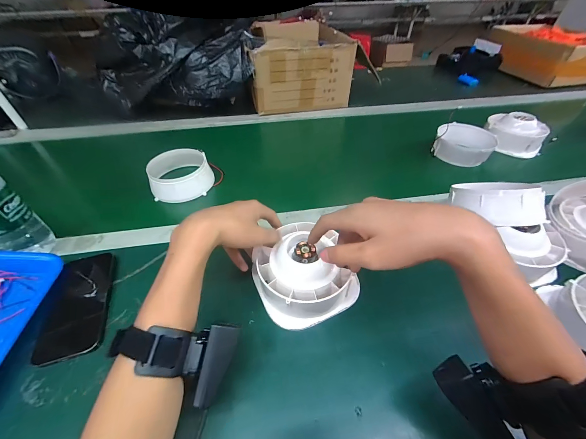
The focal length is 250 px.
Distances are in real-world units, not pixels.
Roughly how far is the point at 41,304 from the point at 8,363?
68mm

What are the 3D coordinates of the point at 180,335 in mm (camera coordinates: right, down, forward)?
(-96, 100, 216)

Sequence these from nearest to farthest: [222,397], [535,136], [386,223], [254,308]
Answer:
[386,223] < [222,397] < [254,308] < [535,136]

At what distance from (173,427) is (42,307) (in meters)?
0.259

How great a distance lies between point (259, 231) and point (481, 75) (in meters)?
1.288

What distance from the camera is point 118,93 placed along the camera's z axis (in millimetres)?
685

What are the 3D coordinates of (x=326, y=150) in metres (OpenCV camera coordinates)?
(0.118, -0.242, 0.884)

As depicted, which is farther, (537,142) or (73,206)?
(73,206)

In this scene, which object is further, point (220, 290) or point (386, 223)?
point (220, 290)

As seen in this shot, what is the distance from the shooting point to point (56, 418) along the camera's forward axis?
0.285 metres

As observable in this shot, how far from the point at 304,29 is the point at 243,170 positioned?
46.6 centimetres

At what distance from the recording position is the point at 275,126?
824mm

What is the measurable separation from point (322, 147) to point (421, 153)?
1.033 ft

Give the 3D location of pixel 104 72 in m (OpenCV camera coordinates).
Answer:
(-0.508, -0.397, 0.682)

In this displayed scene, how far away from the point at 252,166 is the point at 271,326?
638 mm

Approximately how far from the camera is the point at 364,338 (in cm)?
32.6

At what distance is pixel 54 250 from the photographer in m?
0.404

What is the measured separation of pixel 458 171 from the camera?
0.712 metres

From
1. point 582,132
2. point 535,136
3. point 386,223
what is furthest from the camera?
point 582,132

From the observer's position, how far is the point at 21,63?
737 mm

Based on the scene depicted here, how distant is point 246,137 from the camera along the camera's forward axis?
0.825 m

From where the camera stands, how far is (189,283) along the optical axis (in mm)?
235

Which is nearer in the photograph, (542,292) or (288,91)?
(542,292)
